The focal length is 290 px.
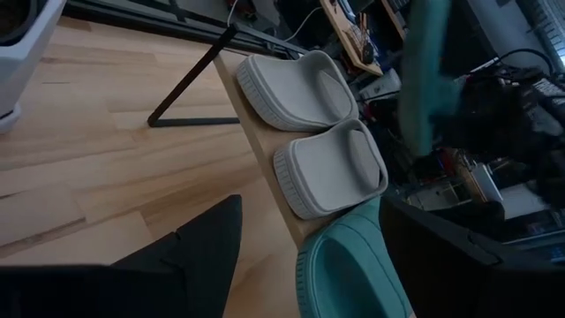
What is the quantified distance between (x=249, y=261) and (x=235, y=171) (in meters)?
0.139

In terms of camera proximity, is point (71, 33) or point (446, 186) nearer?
point (71, 33)

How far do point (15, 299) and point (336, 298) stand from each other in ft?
0.739

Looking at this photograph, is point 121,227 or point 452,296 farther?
point 121,227

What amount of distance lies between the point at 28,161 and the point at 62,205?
0.048m

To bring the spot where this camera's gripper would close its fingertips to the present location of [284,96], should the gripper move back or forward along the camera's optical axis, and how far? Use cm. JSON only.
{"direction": "forward", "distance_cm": 17.3}

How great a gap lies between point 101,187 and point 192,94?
0.704ft

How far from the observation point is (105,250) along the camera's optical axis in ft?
0.883

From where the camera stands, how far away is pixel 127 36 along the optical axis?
0.401 meters

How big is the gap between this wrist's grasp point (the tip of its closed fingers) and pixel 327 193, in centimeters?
16.4

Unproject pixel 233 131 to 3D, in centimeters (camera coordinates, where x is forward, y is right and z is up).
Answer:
(49.2, -8.7, 5.2)

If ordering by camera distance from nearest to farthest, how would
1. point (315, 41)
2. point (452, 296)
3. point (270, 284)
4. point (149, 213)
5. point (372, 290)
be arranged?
point (452, 296) < point (372, 290) < point (149, 213) < point (270, 284) < point (315, 41)

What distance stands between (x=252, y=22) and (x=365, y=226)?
2920 mm

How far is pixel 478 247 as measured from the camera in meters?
0.065

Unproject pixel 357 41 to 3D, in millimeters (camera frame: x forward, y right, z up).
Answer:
(2065, 528, 874)

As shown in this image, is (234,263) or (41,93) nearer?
(234,263)

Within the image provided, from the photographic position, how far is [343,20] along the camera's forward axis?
6.832 feet

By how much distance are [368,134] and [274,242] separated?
222 millimetres

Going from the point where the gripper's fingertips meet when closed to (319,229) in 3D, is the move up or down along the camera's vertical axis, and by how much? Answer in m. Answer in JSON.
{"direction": "down", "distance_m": 0.047}

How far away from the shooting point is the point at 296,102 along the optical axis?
0.981 feet

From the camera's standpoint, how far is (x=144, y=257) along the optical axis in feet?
0.201

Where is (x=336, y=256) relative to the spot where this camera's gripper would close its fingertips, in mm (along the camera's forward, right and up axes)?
(128, 34, -60)

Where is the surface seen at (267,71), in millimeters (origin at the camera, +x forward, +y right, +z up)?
(276, -16, 87)

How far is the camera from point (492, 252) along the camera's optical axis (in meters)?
0.063

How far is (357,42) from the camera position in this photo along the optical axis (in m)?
2.069

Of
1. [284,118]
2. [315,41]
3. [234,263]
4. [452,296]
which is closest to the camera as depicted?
[452,296]

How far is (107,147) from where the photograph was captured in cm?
31.2
